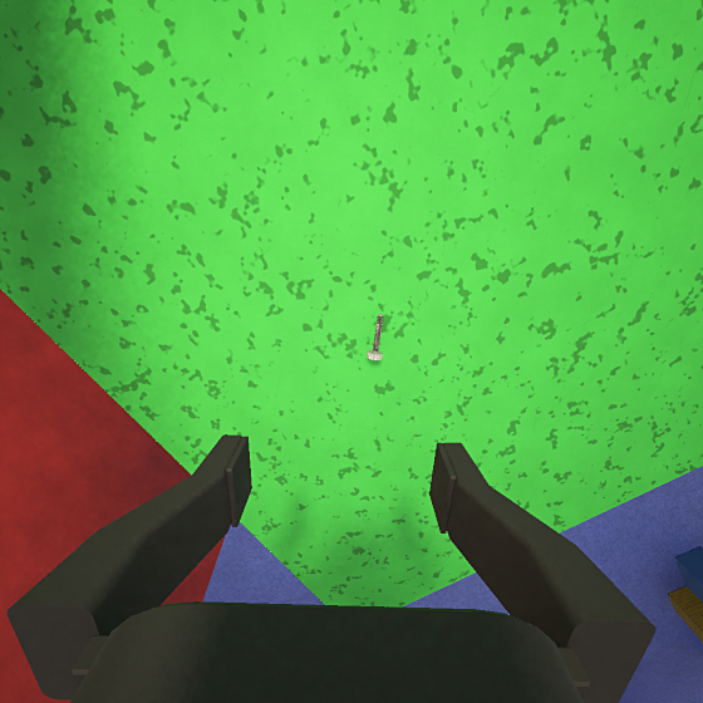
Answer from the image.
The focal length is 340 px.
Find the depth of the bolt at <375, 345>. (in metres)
0.265

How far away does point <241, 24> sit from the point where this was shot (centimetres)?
20.0

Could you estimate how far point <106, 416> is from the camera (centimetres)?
62.1

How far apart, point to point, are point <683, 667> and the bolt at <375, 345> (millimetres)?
2695

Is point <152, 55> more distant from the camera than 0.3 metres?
No

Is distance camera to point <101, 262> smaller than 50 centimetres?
Yes

